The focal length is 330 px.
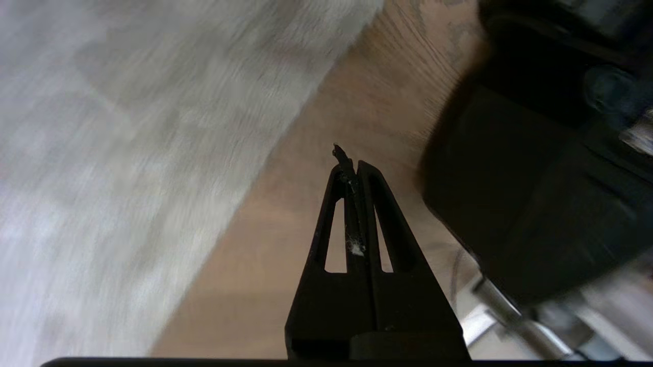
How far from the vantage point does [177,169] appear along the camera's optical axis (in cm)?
27.4

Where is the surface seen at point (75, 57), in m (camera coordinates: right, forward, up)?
(-0.146, 0.192, 0.077)

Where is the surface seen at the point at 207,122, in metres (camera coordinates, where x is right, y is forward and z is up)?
(-0.094, 0.261, 0.053)

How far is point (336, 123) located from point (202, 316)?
0.999ft

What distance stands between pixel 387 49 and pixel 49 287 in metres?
0.373

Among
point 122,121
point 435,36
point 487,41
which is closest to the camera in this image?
point 122,121

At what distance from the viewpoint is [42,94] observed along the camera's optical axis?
0.195m

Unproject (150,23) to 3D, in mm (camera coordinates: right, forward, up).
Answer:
(-108, 201, 102)

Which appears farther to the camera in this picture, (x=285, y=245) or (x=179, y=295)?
(x=285, y=245)

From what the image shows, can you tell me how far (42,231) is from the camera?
0.244m

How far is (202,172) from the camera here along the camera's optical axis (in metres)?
0.288

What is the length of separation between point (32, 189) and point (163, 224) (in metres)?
0.098

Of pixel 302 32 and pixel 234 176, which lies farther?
pixel 234 176

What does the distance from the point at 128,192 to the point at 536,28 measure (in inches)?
16.02

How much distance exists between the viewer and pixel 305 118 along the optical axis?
0.317 meters

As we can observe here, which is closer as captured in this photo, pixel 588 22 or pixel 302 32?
pixel 302 32

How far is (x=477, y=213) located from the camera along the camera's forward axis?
1.380 feet

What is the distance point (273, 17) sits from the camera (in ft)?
0.785

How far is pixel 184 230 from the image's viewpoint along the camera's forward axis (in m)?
0.318

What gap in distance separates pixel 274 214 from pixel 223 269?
0.092 m

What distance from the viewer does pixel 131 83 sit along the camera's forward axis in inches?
8.51

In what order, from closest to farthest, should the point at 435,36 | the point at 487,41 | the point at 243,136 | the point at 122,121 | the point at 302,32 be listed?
the point at 122,121 → the point at 302,32 → the point at 243,136 → the point at 435,36 → the point at 487,41

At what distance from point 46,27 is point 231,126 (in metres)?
0.127
